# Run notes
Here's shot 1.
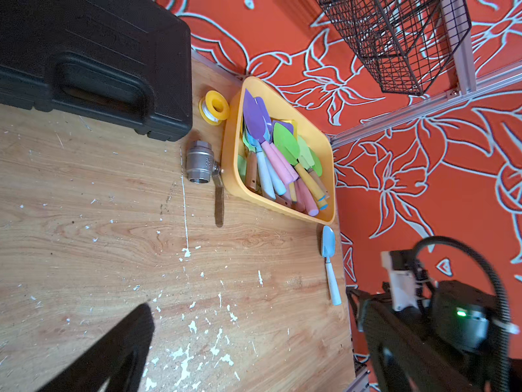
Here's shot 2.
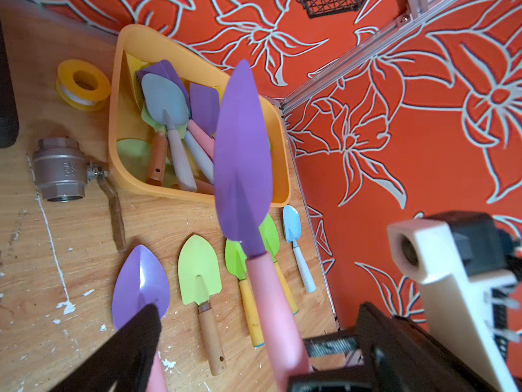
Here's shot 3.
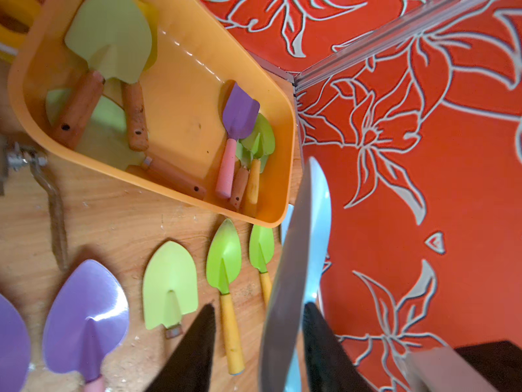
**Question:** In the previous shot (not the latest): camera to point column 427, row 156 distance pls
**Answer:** 0.53 meters

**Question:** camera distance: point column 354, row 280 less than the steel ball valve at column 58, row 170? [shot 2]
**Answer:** nope

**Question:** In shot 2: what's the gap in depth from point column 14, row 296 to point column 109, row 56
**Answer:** 0.13 meters

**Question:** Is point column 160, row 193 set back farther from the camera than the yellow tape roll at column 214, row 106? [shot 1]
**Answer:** nope

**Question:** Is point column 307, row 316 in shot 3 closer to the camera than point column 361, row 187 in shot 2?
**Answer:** yep

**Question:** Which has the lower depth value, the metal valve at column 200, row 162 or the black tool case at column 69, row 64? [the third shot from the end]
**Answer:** the black tool case

